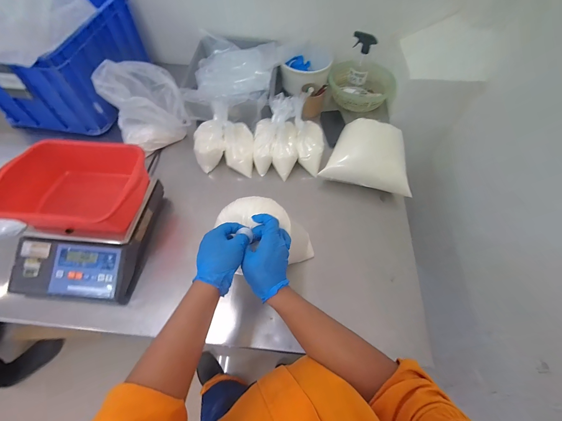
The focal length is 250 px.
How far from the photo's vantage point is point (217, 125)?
2.583 feet

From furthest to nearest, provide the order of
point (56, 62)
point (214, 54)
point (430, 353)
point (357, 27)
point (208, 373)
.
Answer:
1. point (208, 373)
2. point (214, 54)
3. point (357, 27)
4. point (56, 62)
5. point (430, 353)

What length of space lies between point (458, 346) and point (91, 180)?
1.224 m

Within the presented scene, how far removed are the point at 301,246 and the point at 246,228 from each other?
0.209 metres

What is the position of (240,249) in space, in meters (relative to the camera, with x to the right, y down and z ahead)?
(-0.070, 0.068, 0.435)

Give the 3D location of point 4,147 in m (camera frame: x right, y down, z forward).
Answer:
(-0.951, -0.218, 0.868)

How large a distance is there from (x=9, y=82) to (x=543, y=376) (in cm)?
159.0

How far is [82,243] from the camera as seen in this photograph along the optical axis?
586 mm

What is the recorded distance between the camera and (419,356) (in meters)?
0.579

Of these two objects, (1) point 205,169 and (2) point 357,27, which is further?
(2) point 357,27

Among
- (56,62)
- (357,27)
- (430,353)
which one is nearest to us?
(430,353)

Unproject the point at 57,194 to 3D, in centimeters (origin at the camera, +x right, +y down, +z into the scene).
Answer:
(-54.2, -4.0, 61.3)

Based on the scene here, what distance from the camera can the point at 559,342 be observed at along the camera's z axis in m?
0.556

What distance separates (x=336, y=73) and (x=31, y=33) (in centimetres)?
92.4

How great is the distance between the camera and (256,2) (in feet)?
3.476

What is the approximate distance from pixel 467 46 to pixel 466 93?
27.2cm

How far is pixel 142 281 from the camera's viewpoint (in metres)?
0.621

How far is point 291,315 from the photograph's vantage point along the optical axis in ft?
1.359

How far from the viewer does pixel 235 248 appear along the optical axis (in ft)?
1.419

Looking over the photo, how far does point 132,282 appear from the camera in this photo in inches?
23.45

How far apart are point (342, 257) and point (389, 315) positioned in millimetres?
185

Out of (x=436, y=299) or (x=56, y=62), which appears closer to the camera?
(x=56, y=62)

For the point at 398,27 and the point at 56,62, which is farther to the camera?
the point at 398,27
